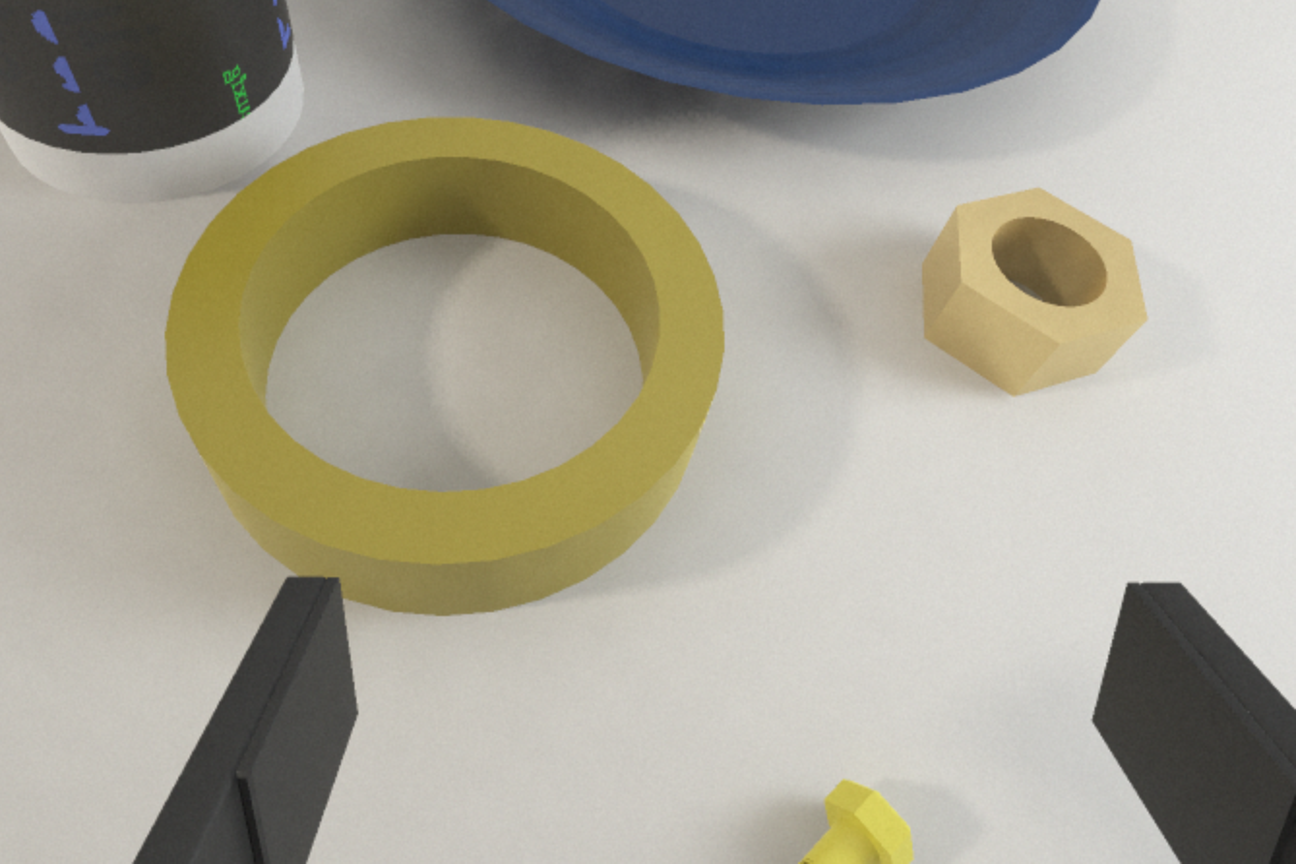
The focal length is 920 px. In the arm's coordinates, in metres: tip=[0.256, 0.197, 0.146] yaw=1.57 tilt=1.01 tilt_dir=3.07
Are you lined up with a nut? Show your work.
Nut: pixel (1049, 268)
Where the gripper would land if lowered vertically: (626, 791)
Gap right in the image ~ 0.097 m
Gap up in the image ~ 0.109 m
Image right, in the arm's axes = (cos(yaw), sin(yaw)) = (cos(1.57), sin(1.57)) = (0.001, 1.000)
Image up, in the arm's axes = (-sin(yaw), cos(yaw)) = (-1.000, 0.001)
Move = gap right * image right + gap up * image up = 0.097 * (0.001, 1.000) + 0.109 * (-1.000, 0.001) = (-0.109, 0.097) m
Goal = tip + move = (0.256, 0.197) + (-0.109, 0.097) = (0.147, 0.294) m
Distance to move = sqrt((-0.109)**2 + 0.097**2) = 0.146 m
Lined up (within 0.02 m)? 0.146 >= 0.02, so no
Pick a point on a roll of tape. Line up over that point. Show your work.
Roll of tape: pixel (419, 200)
Where the gripper would land if lowered vertically: (626, 791)
Gap right in the image ~ -0.045 m
Gap up in the image ~ 0.113 m
Image right, in the arm's axes = (cos(yaw), sin(yaw)) = (cos(1.57), sin(1.57)) = (0.001, 1.000)
Image up, in the arm's axes = (-sin(yaw), cos(yaw)) = (-1.000, 0.001)
Move = gap right * image right + gap up * image up = -0.045 * (0.001, 1.000) + 0.113 * (-1.000, 0.001) = (-0.113, -0.045) m
Goal = tip + move = (0.256, 0.197) + (-0.113, -0.045) = (0.143, 0.152) m
Distance to move = sqrt((-0.113)**2 + (-0.045)**2) = 0.122 m
Lined up already (within 0.02 m)? 0.122 >= 0.02, so no
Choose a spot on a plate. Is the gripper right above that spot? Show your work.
Plate: pixel (785, 2)
Where the gripper would land if lowered vertically: (626, 791)
Gap right in the image ~ 0.048 m
Gap up in the image ~ 0.208 m
Image right, in the arm's axes = (cos(yaw), sin(yaw)) = (cos(1.57), sin(1.57)) = (0.001, 1.000)
Image up, in the arm's axes = (-sin(yaw), cos(yaw)) = (-1.000, 0.001)
Move = gap right * image right + gap up * image up = 0.048 * (0.001, 1.000) + 0.208 * (-1.000, 0.001) = (-0.208, 0.048) m
Goal = tip + move = (0.256, 0.197) + (-0.208, 0.048) = (0.048, 0.245) m
Distance to move = sqrt((-0.208)**2 + 0.048**2) = 0.213 m
Lined up (within 0.02 m)? 0.213 >= 0.02, so no
